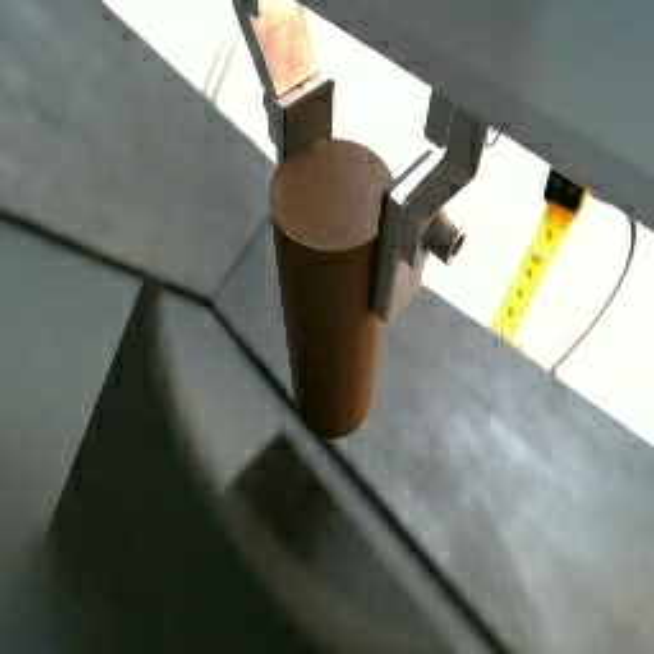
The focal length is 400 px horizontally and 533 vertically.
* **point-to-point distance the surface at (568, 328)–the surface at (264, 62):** 47.5 centimetres.
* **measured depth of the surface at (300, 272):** 12.1 centimetres.
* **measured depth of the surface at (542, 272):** 45.4 centimetres.
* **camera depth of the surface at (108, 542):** 12.2 centimetres.
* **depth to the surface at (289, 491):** 19.7 centimetres.
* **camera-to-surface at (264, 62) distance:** 12.0 centimetres.
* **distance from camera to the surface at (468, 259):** 55.8 centimetres.
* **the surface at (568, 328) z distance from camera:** 47.3 centimetres.
